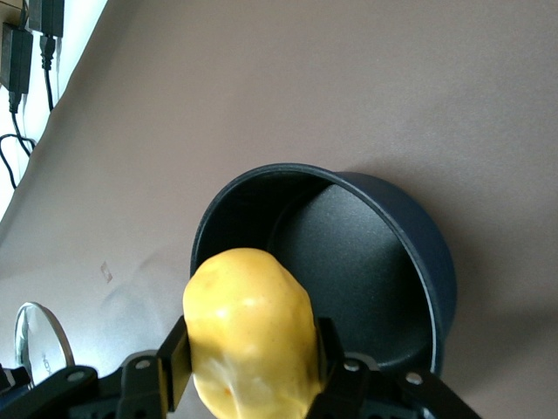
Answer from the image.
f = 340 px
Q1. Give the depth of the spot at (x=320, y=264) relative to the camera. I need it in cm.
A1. That's 26.6 cm.

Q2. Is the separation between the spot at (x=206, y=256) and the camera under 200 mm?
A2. no

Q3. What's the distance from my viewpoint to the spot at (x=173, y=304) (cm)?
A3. It's 39.5 cm away.

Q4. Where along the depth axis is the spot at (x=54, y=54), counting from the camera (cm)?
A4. 51.7 cm or so.

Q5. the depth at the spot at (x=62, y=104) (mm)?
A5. I'd estimate 517 mm.

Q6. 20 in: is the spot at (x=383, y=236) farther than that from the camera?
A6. no

